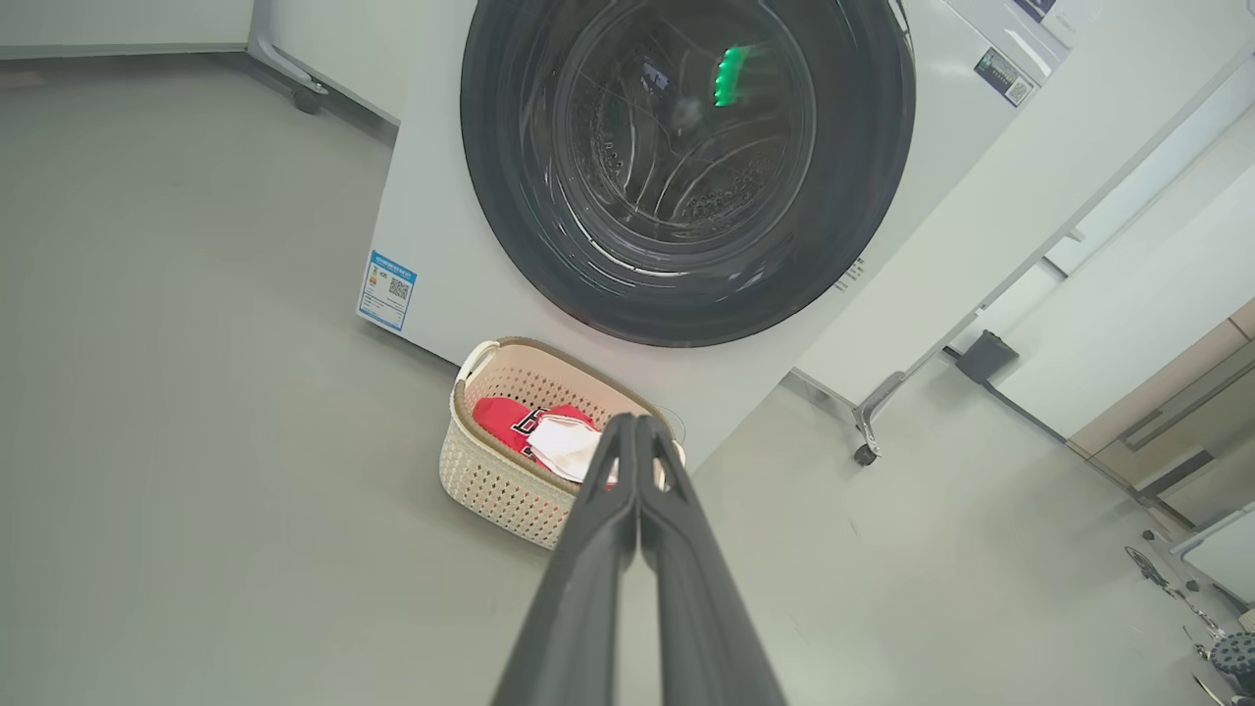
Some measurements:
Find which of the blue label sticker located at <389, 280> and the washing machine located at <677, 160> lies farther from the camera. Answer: blue label sticker
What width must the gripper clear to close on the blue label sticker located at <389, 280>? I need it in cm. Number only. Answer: 6.6
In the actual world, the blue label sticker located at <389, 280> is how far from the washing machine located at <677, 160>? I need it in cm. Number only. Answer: 40.4
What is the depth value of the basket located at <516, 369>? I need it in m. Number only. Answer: 0.645
